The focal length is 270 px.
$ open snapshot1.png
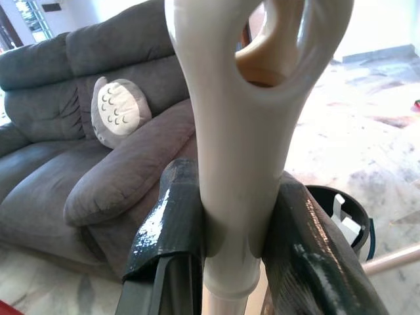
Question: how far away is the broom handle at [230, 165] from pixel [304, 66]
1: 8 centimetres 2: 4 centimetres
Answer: 2

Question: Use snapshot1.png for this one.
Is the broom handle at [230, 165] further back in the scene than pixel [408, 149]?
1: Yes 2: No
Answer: 2

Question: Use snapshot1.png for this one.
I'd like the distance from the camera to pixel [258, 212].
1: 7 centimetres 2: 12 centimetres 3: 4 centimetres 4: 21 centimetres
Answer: 1

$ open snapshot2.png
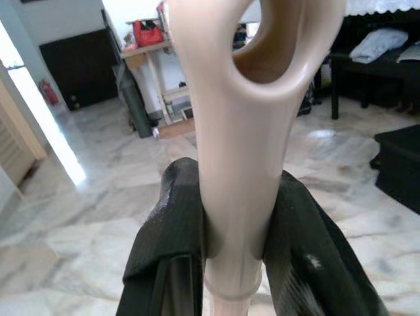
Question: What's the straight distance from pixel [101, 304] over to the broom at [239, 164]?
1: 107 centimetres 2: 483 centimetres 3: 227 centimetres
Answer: 1

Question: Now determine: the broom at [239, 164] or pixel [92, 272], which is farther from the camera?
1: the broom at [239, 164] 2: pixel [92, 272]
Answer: 2

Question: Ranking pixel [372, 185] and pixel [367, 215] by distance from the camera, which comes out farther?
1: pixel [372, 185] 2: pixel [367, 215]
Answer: 1

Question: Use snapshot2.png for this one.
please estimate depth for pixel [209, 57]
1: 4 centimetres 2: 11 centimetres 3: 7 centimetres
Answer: 3

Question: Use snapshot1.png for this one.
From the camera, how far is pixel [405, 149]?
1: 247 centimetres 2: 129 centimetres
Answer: 2

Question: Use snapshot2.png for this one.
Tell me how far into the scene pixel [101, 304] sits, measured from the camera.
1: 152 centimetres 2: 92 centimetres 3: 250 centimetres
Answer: 2

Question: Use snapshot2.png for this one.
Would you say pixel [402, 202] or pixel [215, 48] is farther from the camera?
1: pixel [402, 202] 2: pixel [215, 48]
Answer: 1

